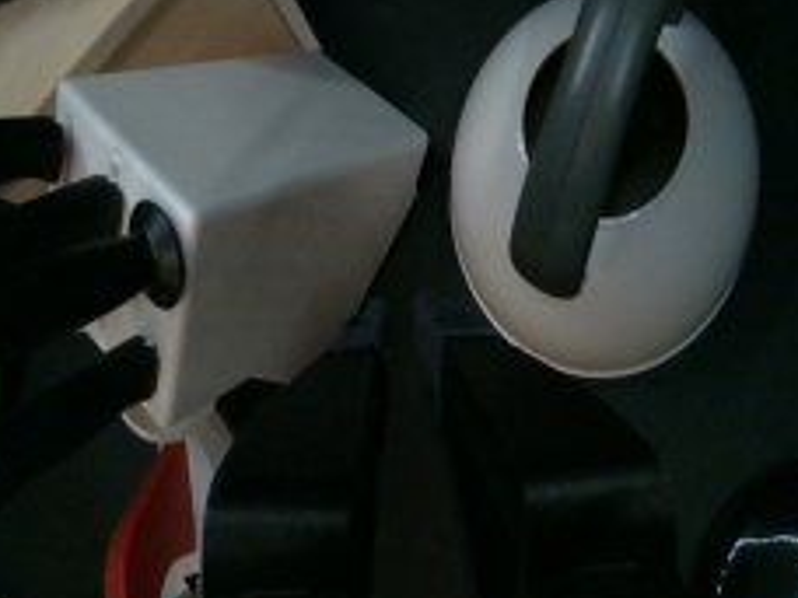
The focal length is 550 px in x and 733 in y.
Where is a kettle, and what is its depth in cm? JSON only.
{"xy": [610, 162], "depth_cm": 14.5}
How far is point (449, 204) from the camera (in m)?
0.271
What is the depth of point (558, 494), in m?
0.071
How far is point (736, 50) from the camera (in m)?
0.243
